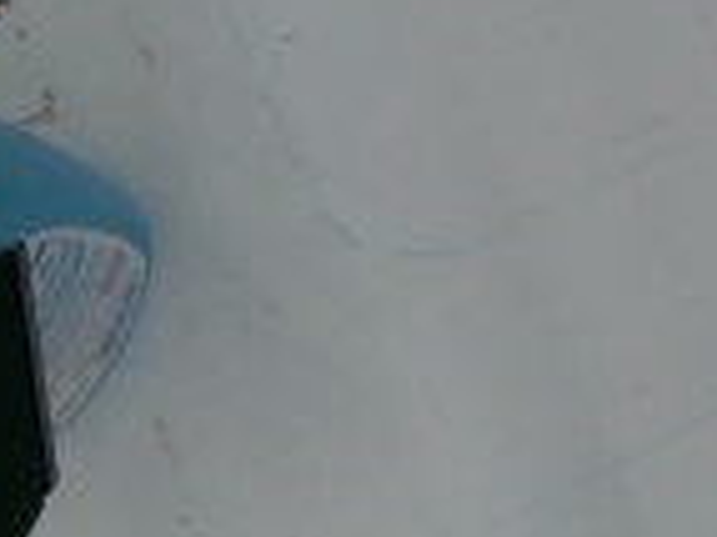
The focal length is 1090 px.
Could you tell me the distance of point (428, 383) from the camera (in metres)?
0.301

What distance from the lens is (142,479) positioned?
299 millimetres

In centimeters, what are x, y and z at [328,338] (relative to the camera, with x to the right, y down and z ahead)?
(-0.8, 1.9, 30.2)

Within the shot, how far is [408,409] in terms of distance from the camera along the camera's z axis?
300mm

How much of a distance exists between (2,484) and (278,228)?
8.39 inches

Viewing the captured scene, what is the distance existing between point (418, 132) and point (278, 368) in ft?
0.250

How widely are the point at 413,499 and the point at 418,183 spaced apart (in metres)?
0.087

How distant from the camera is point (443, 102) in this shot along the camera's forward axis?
307 millimetres

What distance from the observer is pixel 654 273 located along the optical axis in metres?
0.303

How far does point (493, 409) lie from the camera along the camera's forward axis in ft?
0.984

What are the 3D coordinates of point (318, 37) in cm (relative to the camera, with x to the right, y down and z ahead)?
(-1.1, -6.6, 30.9)

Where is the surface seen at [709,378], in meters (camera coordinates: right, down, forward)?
(0.098, 0.031, 0.300)

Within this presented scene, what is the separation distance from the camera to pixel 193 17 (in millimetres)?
310

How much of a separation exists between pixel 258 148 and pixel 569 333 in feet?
0.331

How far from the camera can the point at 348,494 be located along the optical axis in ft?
0.978

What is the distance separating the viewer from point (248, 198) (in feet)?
1.002

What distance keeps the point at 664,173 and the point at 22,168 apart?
0.179 m

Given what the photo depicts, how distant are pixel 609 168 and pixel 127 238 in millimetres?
134
